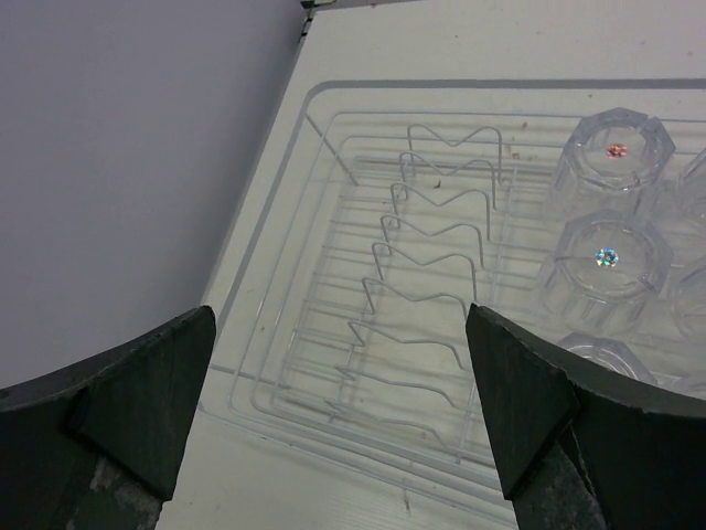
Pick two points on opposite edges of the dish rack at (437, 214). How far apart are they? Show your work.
Real size ≈ 42.8 cm
Opposite edges: (363, 471), (521, 82)
Size in pixels = √((521 − 363)² + (471 − 82)²) = 420 px
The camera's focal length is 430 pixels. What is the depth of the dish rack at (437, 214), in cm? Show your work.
Depth = focal length × real size ÷ size in pixels = 430 × 42.8 ÷ 420 = 43.8 cm
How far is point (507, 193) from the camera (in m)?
0.422
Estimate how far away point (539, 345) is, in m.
0.105
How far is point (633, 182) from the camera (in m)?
0.280
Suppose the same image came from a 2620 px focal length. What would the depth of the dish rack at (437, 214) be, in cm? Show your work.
Depth = focal length × real size ÷ size in pixels = 2620 × 42.8 ÷ 420 = 267.0 cm
